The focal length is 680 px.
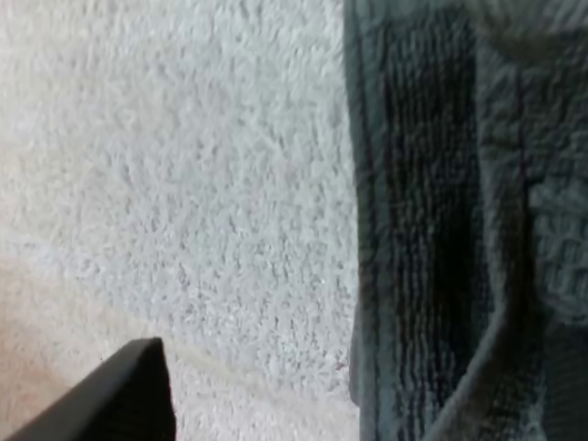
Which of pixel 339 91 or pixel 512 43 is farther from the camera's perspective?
pixel 339 91

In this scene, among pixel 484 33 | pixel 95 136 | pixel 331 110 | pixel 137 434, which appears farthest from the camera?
pixel 95 136

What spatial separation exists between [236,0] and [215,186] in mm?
55

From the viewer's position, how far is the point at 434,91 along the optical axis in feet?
0.443

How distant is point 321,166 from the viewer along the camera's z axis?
0.179m

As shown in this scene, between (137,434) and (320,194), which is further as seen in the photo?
(320,194)

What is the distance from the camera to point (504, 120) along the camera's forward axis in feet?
0.413

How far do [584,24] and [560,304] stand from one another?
5.1cm

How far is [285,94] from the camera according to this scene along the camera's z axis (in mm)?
180

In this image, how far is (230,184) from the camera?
0.667ft

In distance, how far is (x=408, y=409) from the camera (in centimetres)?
14.8

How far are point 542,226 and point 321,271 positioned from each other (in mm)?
77

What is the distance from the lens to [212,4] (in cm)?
19.0

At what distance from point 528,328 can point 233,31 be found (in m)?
0.111

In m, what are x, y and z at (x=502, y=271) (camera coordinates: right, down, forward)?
(0.041, 0.010, 0.131)

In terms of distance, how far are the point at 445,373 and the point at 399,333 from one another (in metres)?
0.013

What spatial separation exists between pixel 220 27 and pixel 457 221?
0.302 feet

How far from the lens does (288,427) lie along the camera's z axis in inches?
8.66

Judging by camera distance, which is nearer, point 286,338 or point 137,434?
point 137,434

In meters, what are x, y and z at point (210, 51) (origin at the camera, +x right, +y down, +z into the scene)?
(-0.023, -0.048, 0.194)

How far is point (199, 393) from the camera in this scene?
24.5cm

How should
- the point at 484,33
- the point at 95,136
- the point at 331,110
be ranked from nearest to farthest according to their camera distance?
the point at 484,33, the point at 331,110, the point at 95,136

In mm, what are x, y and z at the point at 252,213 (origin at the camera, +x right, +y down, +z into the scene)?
(-12, -2, 201)
